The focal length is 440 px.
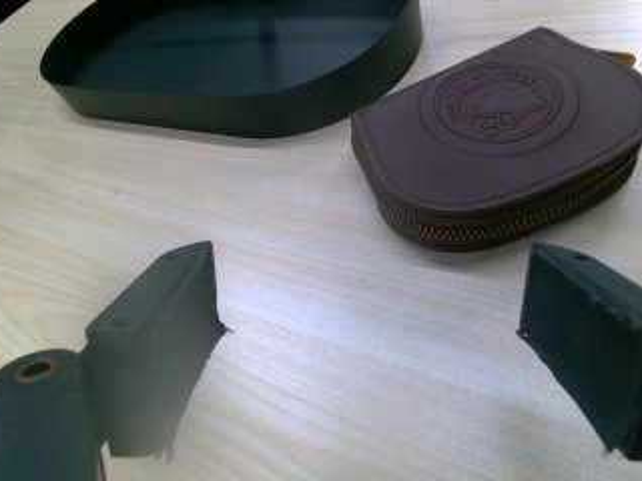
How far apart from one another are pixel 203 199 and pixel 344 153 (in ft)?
0.252

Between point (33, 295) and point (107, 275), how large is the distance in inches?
1.73

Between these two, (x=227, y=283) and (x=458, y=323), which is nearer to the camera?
(x=458, y=323)

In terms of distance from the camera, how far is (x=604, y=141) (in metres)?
0.148

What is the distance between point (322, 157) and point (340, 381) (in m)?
0.115

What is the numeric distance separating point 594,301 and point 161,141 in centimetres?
25.7

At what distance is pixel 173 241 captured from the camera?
21.7cm

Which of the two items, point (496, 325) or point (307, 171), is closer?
point (496, 325)

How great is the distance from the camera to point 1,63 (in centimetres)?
44.4

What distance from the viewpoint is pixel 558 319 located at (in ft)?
0.273

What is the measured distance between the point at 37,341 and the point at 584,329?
22.3cm

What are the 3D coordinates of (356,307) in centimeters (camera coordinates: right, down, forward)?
(1.4, 2.6, 16.8)

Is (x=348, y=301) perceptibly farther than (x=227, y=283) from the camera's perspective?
No

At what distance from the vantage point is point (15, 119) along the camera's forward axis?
1.165 feet

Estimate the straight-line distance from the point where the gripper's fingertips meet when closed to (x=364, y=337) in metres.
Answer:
0.056

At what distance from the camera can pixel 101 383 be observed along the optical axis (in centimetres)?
6.5

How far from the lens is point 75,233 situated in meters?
0.245

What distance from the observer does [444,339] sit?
15.1cm

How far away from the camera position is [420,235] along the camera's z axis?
16.6cm

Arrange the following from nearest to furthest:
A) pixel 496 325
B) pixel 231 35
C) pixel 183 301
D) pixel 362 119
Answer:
pixel 183 301 < pixel 496 325 < pixel 362 119 < pixel 231 35

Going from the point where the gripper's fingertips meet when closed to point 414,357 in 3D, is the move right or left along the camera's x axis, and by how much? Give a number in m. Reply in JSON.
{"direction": "right", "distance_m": 0.021}

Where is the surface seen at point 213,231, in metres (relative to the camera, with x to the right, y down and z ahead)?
(-0.052, -0.004, 0.214)

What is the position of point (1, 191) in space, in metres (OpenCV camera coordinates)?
(-0.215, -0.033, 0.296)

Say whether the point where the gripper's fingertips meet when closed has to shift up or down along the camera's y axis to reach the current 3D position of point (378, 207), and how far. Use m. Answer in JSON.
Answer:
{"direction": "up", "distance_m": 0.021}

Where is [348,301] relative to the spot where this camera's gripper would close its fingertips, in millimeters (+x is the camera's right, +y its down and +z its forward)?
(-1, 17, 58)

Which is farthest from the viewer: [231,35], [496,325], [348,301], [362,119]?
[231,35]

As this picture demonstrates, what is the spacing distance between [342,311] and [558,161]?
94 mm
